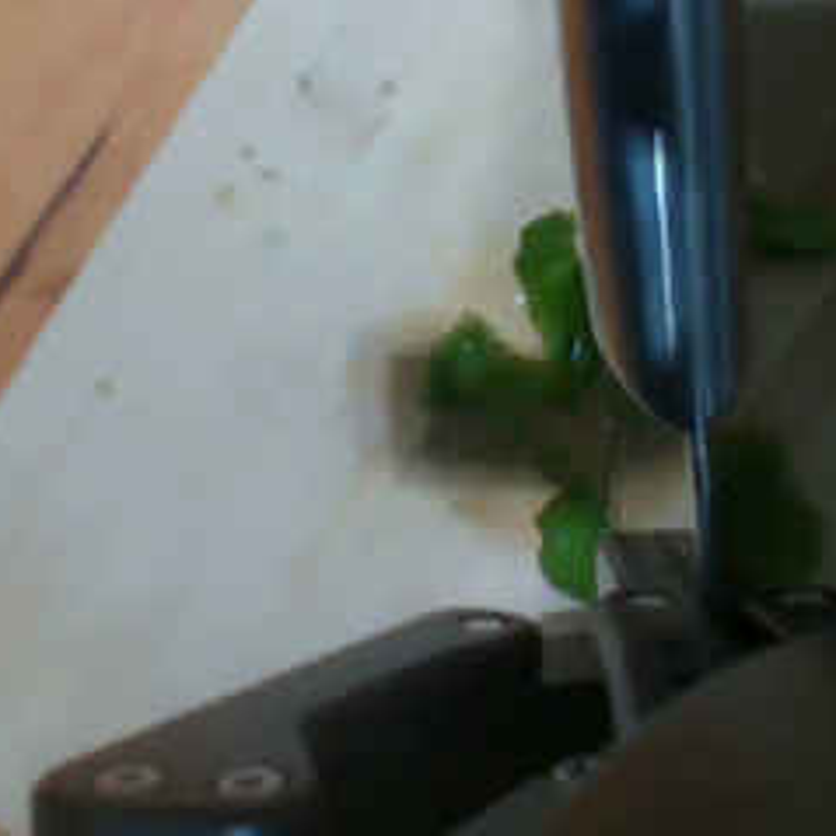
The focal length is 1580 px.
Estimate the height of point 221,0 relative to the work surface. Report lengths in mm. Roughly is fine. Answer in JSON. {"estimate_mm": 0}
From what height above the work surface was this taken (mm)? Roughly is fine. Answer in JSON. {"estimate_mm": 331}
